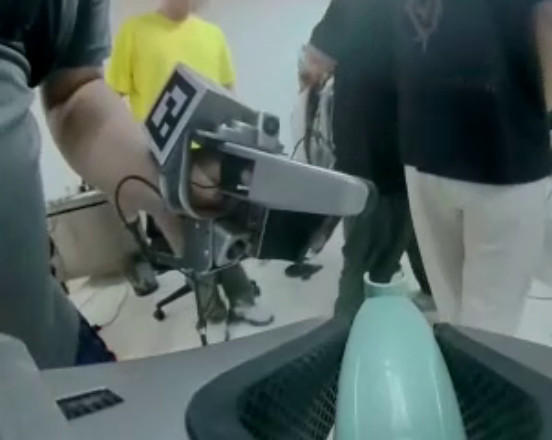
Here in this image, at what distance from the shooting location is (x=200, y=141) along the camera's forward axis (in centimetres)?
22.1

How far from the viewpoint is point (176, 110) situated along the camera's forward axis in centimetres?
22.6

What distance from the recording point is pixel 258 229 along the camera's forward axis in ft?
0.84

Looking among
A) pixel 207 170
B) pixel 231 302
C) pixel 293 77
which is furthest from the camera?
pixel 293 77

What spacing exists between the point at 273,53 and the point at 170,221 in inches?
120.29

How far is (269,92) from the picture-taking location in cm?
291.6

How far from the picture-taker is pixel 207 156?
0.736 ft

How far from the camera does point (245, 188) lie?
0.677 feet

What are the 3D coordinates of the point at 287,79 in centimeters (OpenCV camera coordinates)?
(5.1, -151.3, 287.2)

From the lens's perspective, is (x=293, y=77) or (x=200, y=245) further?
(x=293, y=77)

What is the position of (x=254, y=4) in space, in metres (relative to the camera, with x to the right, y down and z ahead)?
(-0.405, -2.265, 2.613)

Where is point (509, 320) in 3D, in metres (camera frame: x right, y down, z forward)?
(0.577, 0.300, 0.548)

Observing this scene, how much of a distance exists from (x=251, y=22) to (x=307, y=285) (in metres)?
2.69

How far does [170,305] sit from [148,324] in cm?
22.4

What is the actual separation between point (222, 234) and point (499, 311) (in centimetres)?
70.8

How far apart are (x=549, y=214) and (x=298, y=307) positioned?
2436 mm

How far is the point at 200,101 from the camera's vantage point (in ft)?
0.70

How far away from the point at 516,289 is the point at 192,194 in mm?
724

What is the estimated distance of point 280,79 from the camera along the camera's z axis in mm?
2872

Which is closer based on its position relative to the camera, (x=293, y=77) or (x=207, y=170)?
(x=207, y=170)

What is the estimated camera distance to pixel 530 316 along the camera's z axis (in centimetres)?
102.0

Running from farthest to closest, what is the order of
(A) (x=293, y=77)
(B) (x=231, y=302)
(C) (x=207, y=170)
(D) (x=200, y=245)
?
(A) (x=293, y=77)
(B) (x=231, y=302)
(D) (x=200, y=245)
(C) (x=207, y=170)
